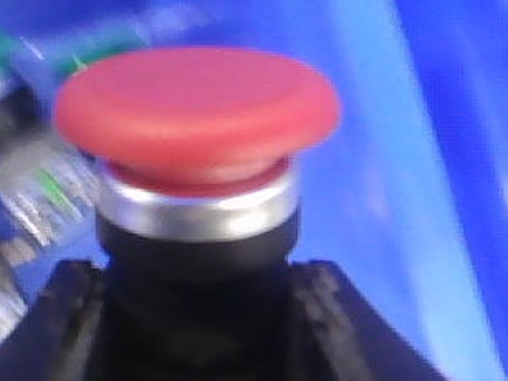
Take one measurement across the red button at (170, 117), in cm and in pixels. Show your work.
Real size ~ 3.5 cm
Endpoints: (57, 125), (337, 106)
Size in pixels = sqrt((337 - 57)**2 + (125 - 106)**2) = 281 px
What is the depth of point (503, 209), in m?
0.219
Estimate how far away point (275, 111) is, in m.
0.094
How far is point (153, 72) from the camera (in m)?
0.106
